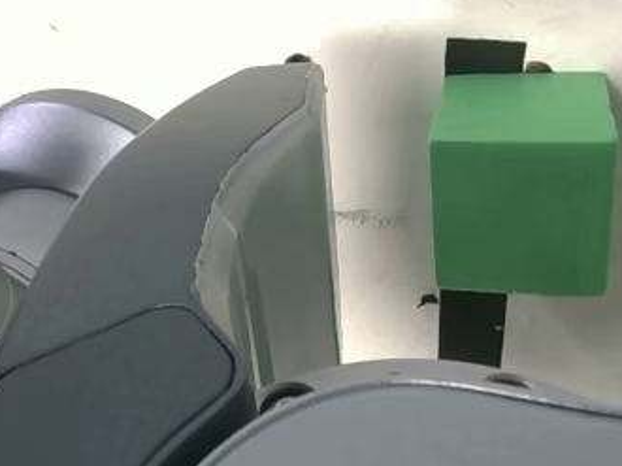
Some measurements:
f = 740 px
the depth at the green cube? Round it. Roughly 6 inches from the viewpoint.
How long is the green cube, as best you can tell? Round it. I'd put the green cube at 2 inches.
